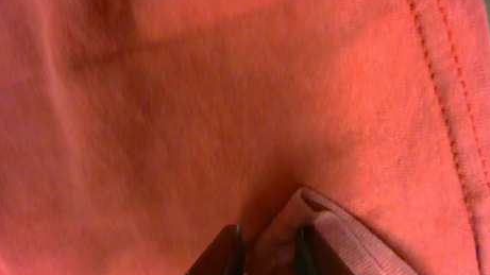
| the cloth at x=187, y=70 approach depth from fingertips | 20mm |
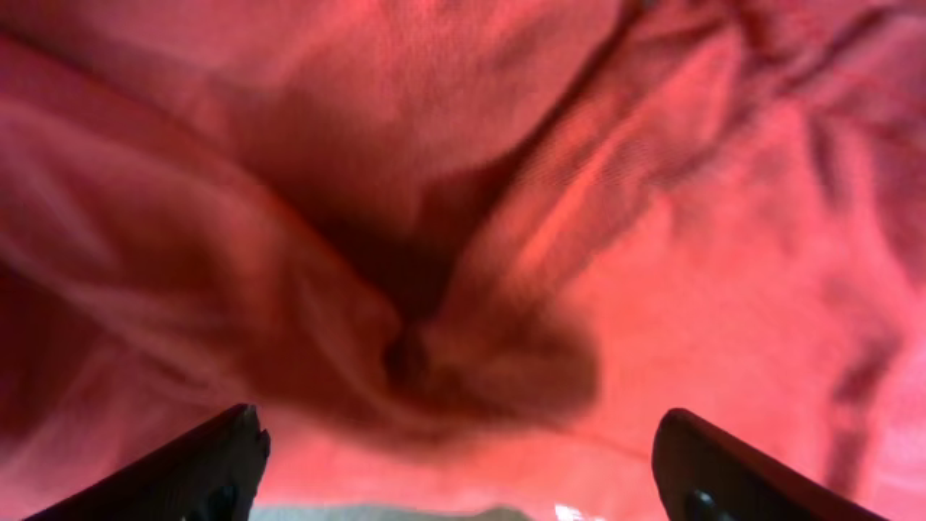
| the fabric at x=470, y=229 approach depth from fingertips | 32mm |
